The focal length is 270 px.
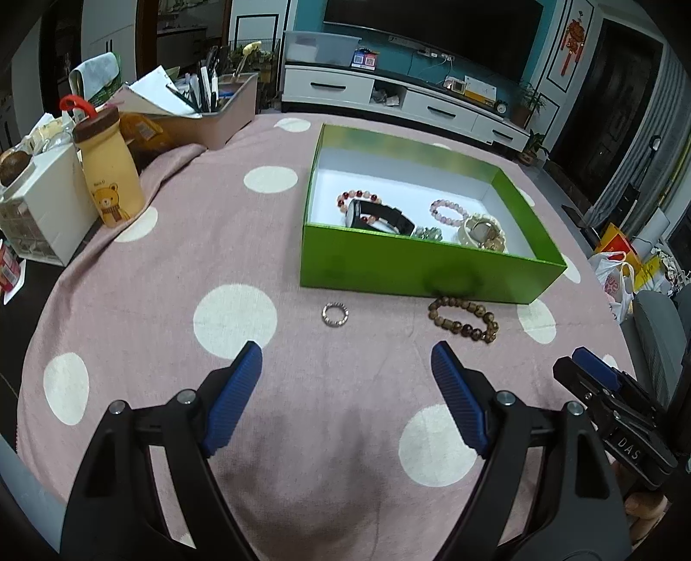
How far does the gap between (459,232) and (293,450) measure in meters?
0.284

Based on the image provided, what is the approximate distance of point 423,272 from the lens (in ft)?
0.711

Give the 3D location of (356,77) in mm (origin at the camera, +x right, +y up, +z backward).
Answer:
(72, 1289, -1403)

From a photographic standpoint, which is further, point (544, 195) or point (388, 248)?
point (544, 195)

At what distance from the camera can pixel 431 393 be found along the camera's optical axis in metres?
0.190

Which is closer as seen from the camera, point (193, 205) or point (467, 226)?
point (193, 205)

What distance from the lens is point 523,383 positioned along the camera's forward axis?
203 mm

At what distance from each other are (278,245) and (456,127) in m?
2.016

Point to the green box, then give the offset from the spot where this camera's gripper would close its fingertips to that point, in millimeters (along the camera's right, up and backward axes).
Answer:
(415, 270), offset (58, 37, -84)

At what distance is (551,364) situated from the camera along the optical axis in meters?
0.220

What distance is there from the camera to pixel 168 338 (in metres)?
0.176

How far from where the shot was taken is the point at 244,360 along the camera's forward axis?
9.6cm

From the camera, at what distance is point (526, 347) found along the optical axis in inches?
9.07

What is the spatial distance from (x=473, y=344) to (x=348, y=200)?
0.711 ft

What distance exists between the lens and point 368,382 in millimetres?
190

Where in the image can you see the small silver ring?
[335,314]

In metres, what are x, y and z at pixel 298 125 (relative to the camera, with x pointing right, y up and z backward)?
(-0.092, 0.287, -0.453)

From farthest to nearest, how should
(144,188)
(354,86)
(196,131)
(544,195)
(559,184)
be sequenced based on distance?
1. (559,184)
2. (544,195)
3. (354,86)
4. (196,131)
5. (144,188)

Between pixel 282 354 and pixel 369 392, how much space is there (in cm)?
7.1
